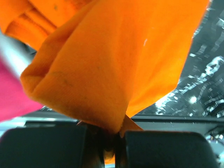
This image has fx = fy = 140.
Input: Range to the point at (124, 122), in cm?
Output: 8.7 cm
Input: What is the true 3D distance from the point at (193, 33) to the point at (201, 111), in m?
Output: 0.297 m
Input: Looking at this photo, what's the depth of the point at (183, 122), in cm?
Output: 44.0 cm
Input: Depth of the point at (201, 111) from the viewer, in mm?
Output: 397 mm
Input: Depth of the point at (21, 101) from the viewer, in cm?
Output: 21.2 cm
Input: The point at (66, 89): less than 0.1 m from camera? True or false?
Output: True
